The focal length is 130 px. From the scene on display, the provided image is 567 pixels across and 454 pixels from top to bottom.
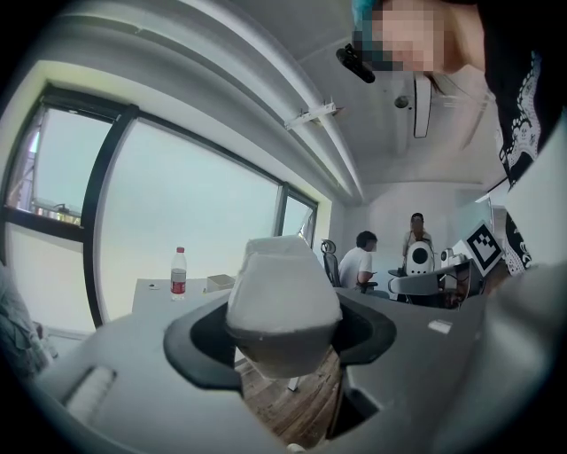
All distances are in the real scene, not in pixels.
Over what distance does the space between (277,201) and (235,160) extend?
0.715 m

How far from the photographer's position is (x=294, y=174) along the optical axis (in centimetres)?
139.9

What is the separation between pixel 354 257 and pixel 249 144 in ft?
5.203

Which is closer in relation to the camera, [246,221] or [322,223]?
[246,221]

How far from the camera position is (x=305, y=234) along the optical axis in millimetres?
2346

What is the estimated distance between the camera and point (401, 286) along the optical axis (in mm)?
155

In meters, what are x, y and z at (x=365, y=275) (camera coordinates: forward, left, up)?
(1.247, -0.868, -0.536)

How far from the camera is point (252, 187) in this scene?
1.385 meters

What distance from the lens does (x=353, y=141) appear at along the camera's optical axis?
2.381 meters

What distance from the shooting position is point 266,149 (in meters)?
1.037

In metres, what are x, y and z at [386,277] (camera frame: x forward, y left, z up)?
(2.134, -2.003, -1.017)

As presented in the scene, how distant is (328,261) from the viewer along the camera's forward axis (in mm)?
1355

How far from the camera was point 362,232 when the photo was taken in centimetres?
155.5

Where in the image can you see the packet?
(284,298)

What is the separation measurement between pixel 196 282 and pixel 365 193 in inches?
104.13

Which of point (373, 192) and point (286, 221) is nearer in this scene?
point (286, 221)

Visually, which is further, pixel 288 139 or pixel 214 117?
pixel 288 139

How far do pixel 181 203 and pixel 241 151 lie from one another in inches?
26.28
